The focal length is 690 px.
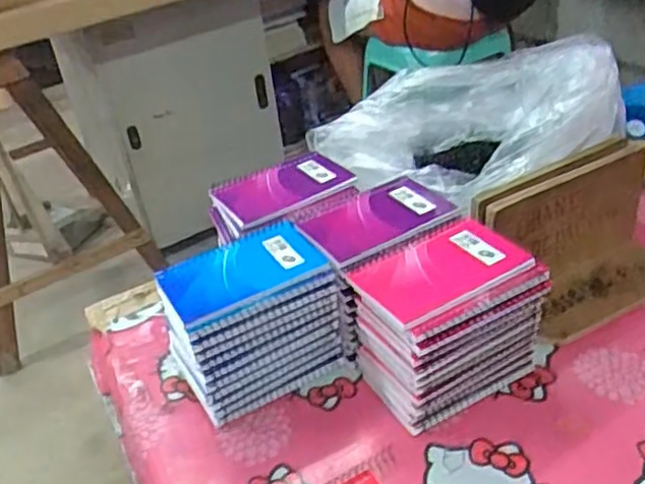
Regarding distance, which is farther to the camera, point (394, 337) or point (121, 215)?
point (121, 215)

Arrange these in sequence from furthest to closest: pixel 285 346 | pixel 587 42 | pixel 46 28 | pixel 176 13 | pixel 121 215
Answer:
1. pixel 121 215
2. pixel 176 13
3. pixel 46 28
4. pixel 587 42
5. pixel 285 346

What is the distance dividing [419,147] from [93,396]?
113.6cm

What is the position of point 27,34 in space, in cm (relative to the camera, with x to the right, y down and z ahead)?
(-60.8, -43.0, 142.7)

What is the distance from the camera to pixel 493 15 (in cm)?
153.3

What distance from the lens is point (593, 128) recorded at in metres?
0.66

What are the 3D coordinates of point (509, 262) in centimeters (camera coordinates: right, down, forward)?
(15.0, 1.7, 55.6)

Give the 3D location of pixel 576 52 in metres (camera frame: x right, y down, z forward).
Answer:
(0.243, -0.182, 0.663)

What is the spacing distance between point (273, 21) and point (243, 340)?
149.2 centimetres

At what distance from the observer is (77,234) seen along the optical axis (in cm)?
224.2

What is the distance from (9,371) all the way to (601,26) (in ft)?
6.27

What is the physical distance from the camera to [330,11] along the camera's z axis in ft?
6.14

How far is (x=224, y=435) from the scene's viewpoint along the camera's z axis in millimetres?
594

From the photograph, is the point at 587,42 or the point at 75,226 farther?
the point at 75,226

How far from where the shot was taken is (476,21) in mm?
1525

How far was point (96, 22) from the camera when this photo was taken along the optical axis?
1.48m

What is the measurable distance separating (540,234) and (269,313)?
26.8 cm

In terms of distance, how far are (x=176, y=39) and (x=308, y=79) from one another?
1.847ft

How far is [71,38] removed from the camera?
150.1 centimetres

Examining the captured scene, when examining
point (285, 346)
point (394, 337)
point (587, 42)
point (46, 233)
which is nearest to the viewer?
point (394, 337)

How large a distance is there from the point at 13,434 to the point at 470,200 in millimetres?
1321

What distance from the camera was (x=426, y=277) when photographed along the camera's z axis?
1.860 feet

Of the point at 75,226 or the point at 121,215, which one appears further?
the point at 75,226
